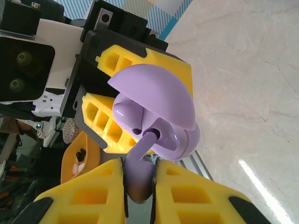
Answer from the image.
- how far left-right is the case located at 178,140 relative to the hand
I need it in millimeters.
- 18 mm right
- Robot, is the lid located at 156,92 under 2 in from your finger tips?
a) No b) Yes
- b
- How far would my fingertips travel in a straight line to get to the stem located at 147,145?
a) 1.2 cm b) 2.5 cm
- a
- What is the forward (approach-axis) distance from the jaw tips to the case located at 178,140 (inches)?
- 0.5 in
